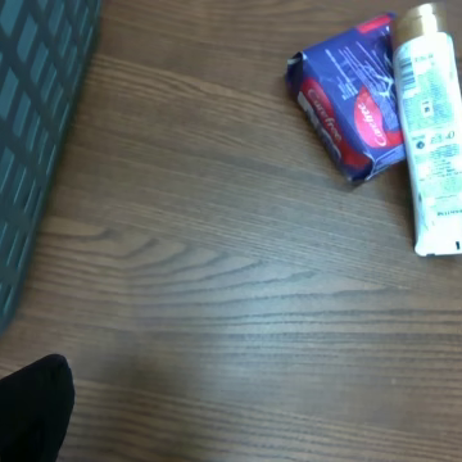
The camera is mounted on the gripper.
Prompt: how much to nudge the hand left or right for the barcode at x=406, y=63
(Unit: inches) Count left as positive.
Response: -4.0

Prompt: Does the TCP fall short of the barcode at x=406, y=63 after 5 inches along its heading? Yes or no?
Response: yes

